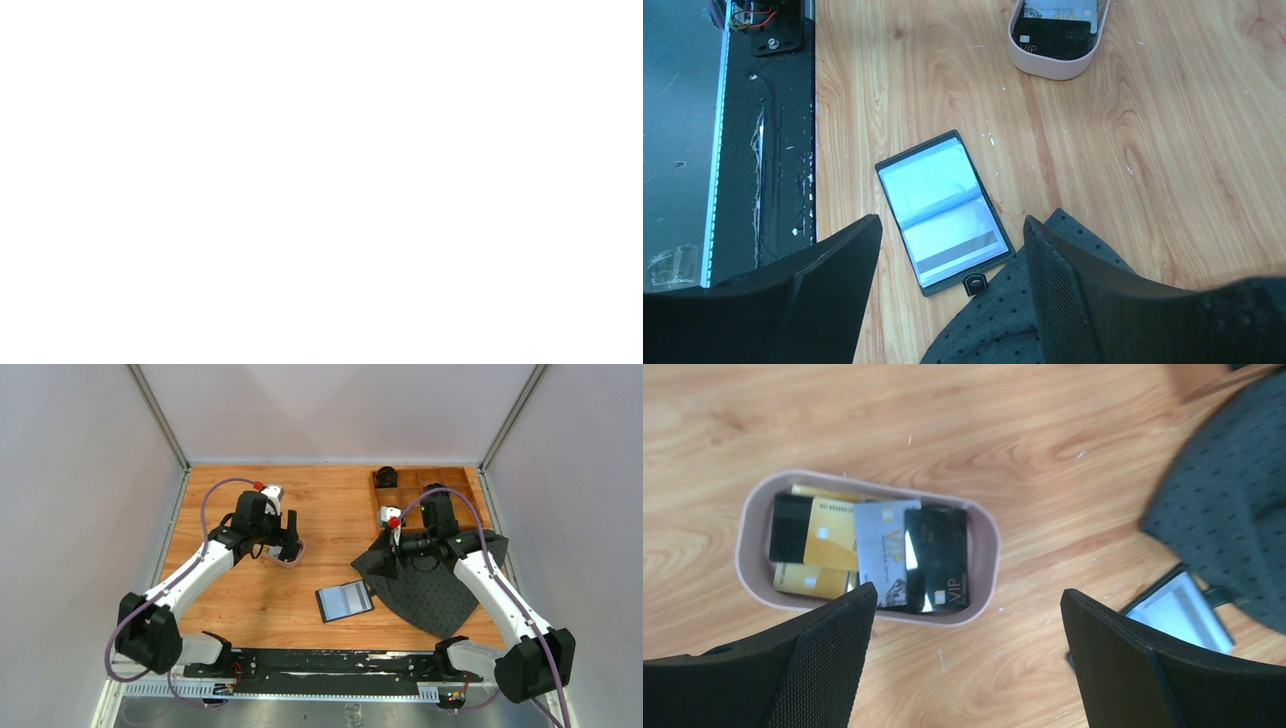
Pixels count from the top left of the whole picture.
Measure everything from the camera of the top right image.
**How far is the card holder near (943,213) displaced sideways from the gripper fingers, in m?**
0.015 to the left

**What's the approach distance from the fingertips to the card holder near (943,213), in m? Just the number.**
0.117

